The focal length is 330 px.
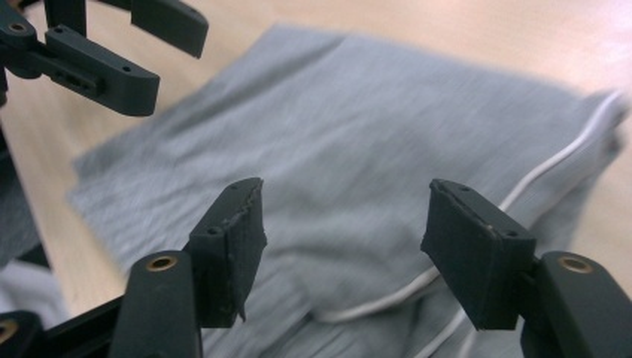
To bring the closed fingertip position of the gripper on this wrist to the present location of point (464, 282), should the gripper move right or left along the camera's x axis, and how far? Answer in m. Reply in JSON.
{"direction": "right", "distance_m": 0.027}

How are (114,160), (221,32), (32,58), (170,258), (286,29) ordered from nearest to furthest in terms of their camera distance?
1. (170,258)
2. (32,58)
3. (114,160)
4. (286,29)
5. (221,32)

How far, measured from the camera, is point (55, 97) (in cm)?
27.6

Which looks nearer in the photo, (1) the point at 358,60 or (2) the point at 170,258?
(2) the point at 170,258

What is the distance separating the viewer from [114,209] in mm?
197

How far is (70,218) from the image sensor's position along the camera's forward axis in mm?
198

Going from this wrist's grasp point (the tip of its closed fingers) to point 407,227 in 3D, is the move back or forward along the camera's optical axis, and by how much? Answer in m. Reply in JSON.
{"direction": "forward", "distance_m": 0.044}

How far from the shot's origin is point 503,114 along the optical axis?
18.1cm

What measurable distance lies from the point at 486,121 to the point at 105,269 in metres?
0.225

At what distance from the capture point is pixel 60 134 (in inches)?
9.68

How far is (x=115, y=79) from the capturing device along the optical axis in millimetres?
135

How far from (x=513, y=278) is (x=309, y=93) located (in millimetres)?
177

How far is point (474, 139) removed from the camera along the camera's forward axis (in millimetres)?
175

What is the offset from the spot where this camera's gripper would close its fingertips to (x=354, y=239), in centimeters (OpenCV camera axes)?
(1.0, 2.3, 4.5)

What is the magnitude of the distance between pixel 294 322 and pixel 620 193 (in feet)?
0.552

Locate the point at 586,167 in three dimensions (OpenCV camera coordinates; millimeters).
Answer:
(135, -5, 160)

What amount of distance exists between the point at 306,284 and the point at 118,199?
0.134m

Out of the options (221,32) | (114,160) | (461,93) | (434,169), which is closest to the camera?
(434,169)

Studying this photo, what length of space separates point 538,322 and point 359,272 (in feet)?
0.304

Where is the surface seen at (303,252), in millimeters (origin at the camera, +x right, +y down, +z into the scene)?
(-6, 37, 160)

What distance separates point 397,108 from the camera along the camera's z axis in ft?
0.642

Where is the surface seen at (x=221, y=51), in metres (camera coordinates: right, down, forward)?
(-0.081, -0.110, 0.278)

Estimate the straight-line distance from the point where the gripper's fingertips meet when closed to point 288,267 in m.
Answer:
0.061

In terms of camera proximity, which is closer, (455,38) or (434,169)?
(434,169)

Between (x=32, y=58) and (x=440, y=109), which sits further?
(x=440, y=109)

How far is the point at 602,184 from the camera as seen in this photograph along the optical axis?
0.526 ft

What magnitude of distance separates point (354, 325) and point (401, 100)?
0.429 feet
